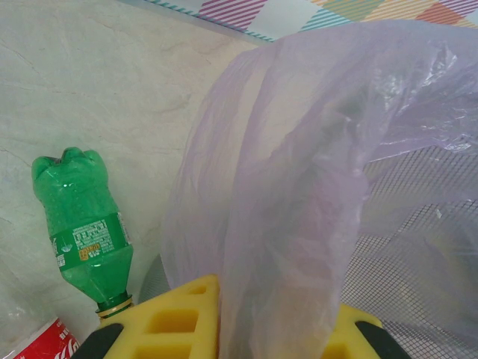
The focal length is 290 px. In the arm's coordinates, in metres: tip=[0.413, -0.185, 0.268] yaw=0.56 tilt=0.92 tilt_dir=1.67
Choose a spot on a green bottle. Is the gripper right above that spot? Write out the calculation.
Green bottle: at (84, 224)
Spot straight below the gripper: (237, 291)
Error right in the picture ≈ -0.037 m
Error up in the picture ≈ 0.050 m
Picture right, in the arm's axes = (cos(yaw), sin(yaw)) = (cos(0.56), sin(0.56)) = (0.847, 0.531)
Picture up, in the arm's axes = (-sin(yaw), cos(yaw)) = (-0.531, 0.847)
Move = error right × picture right + error up × picture up = -0.037 × (0.847, 0.531) + 0.050 × (-0.531, 0.847) = (-0.058, 0.023) m
Target = tip + move = (0.413, -0.185) + (-0.058, 0.023) = (0.355, -0.162) m
Length of the move = √((-0.058)² + 0.023²) = 0.062 m
Lined up (within 0.02 m)? 0.062 ≥ 0.02, so no
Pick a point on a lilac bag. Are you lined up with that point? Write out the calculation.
Lilac bag: at (314, 187)
Spot straight below the gripper: (237, 291)
Error right in the picture ≈ 0.002 m
Error up in the picture ≈ 0.025 m
Picture right, in the arm's axes = (cos(yaw), sin(yaw)) = (cos(0.56), sin(0.56)) = (0.847, 0.531)
Picture up, in the arm's axes = (-sin(yaw), cos(yaw)) = (-0.531, 0.847)
Move = error right × picture right + error up × picture up = 0.002 × (0.847, 0.531) + 0.025 × (-0.531, 0.847) = (-0.012, 0.022) m
Target = tip + move = (0.413, -0.185) + (-0.012, 0.022) = (0.401, -0.163) m
Length of the move = √((-0.012)² + 0.022²) = 0.025 m
Lined up (within 0.02 m)? 0.025 ≥ 0.02, so no
